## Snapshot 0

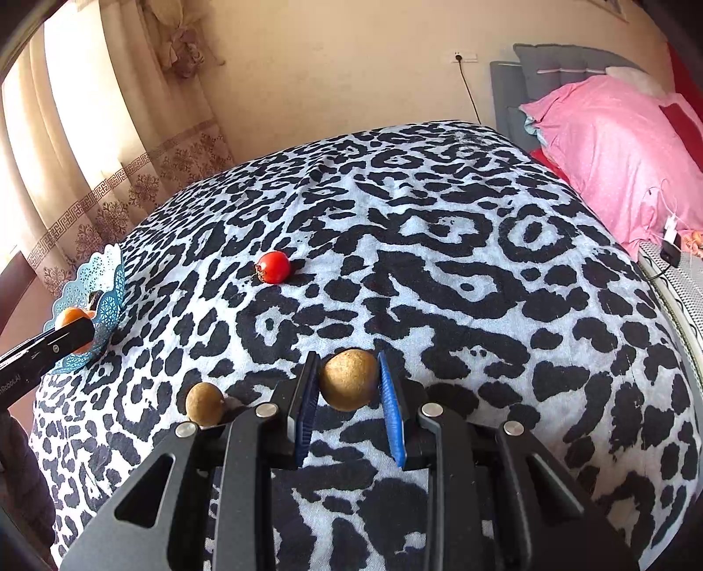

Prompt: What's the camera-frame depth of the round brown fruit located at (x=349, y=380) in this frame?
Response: 10.5 centimeters.

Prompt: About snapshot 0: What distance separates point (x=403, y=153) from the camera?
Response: 33.4 centimeters.

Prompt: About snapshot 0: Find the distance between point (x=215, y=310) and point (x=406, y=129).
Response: 40.9 centimeters.

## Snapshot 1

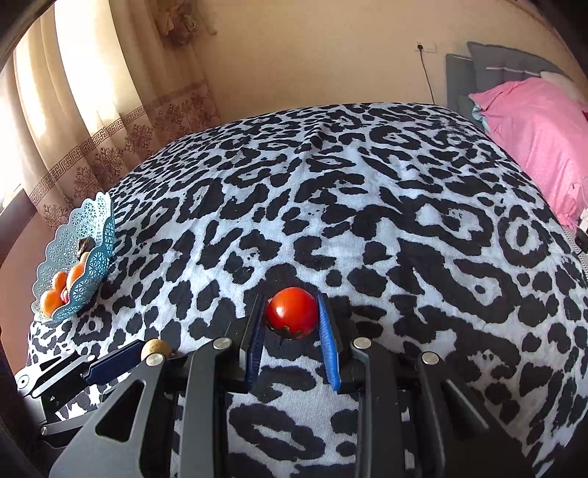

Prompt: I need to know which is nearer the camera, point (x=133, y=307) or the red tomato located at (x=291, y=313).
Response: The red tomato located at (x=291, y=313).

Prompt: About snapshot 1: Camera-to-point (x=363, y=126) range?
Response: 30.4 centimeters.

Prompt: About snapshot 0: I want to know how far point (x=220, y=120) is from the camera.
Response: 130.9 centimeters.

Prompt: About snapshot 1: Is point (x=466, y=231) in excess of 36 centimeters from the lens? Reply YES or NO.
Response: NO.

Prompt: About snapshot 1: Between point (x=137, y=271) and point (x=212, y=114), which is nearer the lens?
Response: Point (x=137, y=271).

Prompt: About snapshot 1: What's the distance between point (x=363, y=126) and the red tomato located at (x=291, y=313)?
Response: 31.0 centimeters.

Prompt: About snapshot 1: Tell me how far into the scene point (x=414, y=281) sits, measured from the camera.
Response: 13.5 centimeters.

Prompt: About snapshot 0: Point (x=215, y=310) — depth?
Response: 21.5 centimeters.

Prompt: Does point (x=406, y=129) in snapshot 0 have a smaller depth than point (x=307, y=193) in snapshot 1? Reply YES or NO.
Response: NO.

